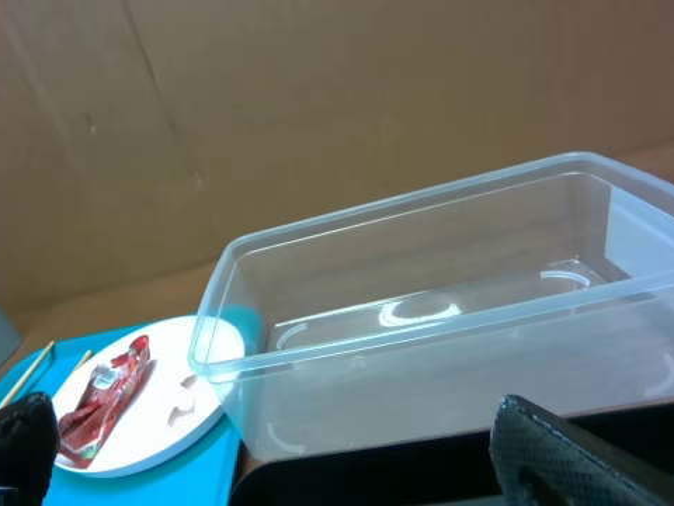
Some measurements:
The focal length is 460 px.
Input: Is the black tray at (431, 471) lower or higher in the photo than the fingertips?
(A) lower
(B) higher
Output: (A) lower
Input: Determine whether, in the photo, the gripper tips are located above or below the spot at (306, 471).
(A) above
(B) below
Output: (A) above
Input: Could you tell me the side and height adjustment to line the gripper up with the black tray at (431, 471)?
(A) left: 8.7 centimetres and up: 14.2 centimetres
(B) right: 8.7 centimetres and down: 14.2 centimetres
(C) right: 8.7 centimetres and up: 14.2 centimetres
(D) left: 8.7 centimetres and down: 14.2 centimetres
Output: (B) right: 8.7 centimetres and down: 14.2 centimetres
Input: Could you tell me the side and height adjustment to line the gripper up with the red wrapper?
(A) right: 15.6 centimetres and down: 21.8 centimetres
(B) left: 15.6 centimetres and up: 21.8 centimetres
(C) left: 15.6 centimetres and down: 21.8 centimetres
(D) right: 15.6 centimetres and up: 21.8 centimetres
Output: (C) left: 15.6 centimetres and down: 21.8 centimetres
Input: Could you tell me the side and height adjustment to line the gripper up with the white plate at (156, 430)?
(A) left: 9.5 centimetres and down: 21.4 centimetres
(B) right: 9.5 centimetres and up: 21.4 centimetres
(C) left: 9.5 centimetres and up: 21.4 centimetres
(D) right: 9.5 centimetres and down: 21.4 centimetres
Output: (A) left: 9.5 centimetres and down: 21.4 centimetres
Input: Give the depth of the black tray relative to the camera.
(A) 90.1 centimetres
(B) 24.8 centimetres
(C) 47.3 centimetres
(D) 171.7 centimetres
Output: (B) 24.8 centimetres
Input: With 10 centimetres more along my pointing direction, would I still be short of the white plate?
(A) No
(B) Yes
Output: (B) Yes
